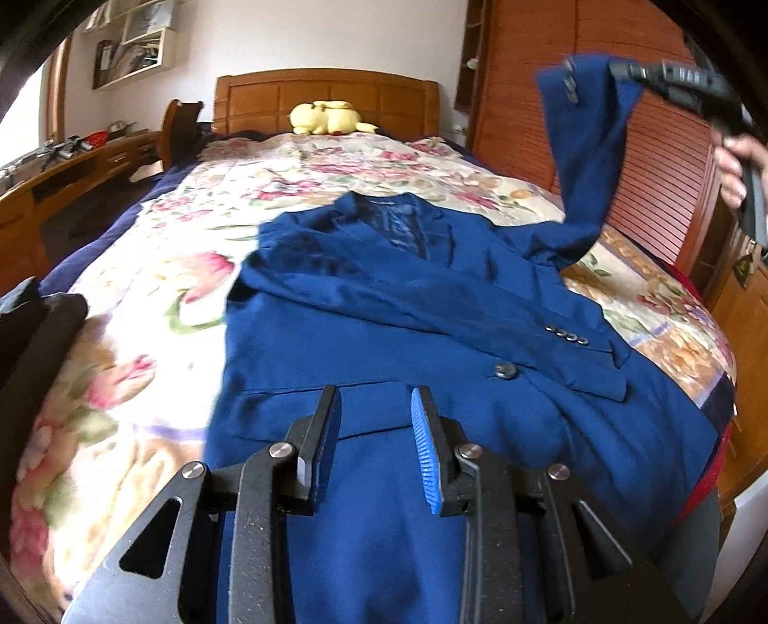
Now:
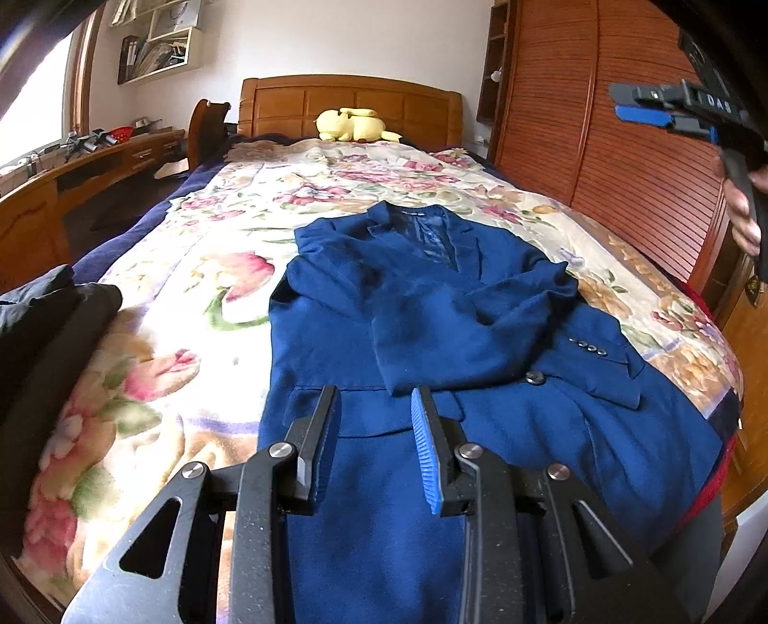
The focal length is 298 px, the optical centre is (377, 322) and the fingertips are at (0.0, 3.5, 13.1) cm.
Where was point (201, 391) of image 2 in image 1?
[156, 397]
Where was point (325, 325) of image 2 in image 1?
[278, 323]
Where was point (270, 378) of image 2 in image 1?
[220, 382]
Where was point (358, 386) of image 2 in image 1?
[308, 386]
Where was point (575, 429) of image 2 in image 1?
[552, 427]
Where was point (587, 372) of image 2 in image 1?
[566, 364]
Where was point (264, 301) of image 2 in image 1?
[220, 301]
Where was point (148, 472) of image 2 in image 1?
[104, 480]
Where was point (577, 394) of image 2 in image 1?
[554, 389]
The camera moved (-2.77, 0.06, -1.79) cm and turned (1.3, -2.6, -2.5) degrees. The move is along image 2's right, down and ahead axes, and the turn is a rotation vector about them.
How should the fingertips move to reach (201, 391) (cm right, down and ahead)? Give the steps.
In image 1: (156, 397)
Lens distortion: too large to triangulate
Estimated depth ≈ 21.3 cm
Right of the camera ≈ -14.7 cm
Down from the camera ≈ 5.8 cm
Offset = (right, down, depth) − fingertips = (-14.7, 5.8, 21.3) − (0.0, 3.5, 13.1) = (-14.7, 2.3, 8.2) cm
Between the fingers? no
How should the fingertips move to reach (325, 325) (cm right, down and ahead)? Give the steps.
In image 1: (278, 323)
Lens distortion: too large to triangulate
Estimated depth ≈ 27.9 cm
Right of the camera ≈ -5.0 cm
Down from the camera ≈ 0.2 cm
Offset = (right, down, depth) − fingertips = (-5.0, 0.2, 27.9) − (0.0, 3.5, 13.1) = (-5.0, -3.3, 14.8) cm
Between the fingers? no
